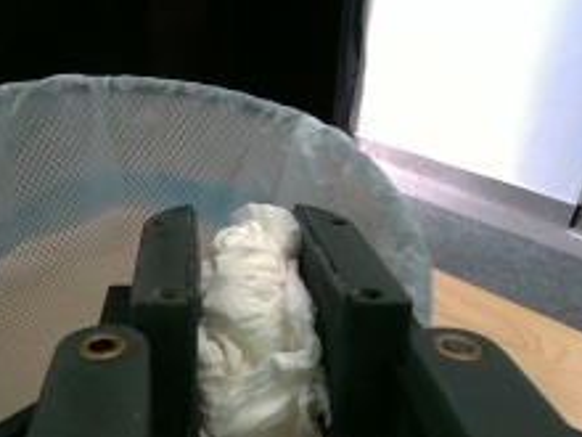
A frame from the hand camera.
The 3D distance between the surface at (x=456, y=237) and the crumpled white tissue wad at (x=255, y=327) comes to 1.77 m.
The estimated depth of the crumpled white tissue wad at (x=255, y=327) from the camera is 0.08 m.
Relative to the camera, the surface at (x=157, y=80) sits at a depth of 0.25 m.
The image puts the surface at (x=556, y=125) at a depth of 1.70 m.
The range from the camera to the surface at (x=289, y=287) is 0.09 m.
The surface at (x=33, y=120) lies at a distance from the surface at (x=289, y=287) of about 0.21 m.
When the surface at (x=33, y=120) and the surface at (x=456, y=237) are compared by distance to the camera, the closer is the surface at (x=33, y=120).
